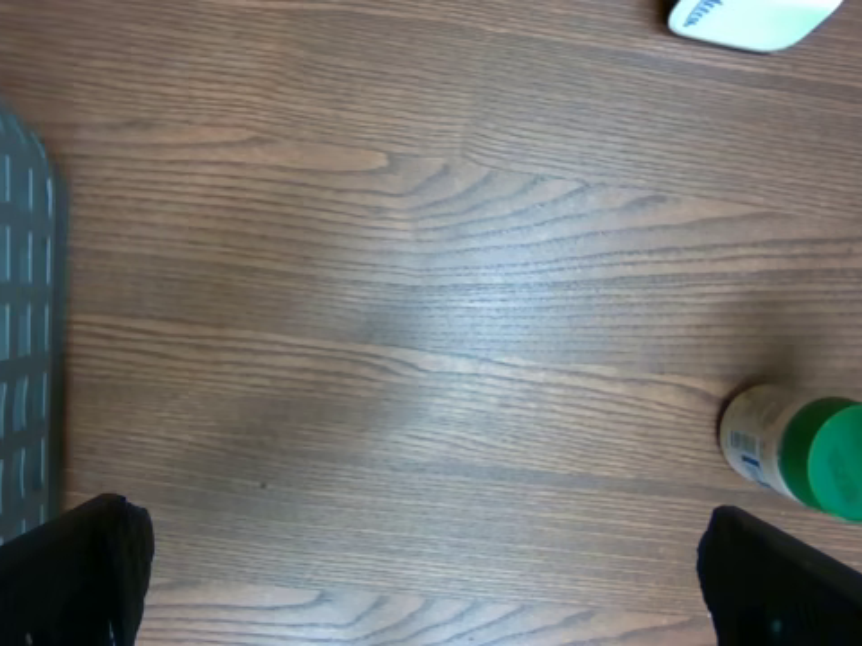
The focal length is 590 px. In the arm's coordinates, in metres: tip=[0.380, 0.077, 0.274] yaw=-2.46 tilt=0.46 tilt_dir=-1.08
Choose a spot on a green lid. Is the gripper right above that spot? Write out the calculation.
Green lid: at (846, 442)
Where the gripper would land: (376, 376)
Error right in the picture ≈ 0.235 m
Error up in the picture ≈ -0.022 m
Picture right, in the arm's axes = (cos(yaw), sin(yaw)) = (cos(-2.46), sin(-2.46)) = (-0.777, -0.630)
Picture up, in the arm's axes = (-sin(yaw), cos(yaw)) = (0.630, -0.777)
Move = error right × picture right + error up × picture up = 0.235 × (-0.777, -0.630) + (-0.022) × (0.630, -0.777) = (-0.196, -0.131) m
Goal = tip + move = (0.380, 0.077) + (-0.196, -0.131) = (0.184, -0.054) m
Length of the move = √((-0.196)² + (-0.131)²) = 0.236 m
Lined up (within 0.02 m)? 0.236 ≥ 0.02, so no
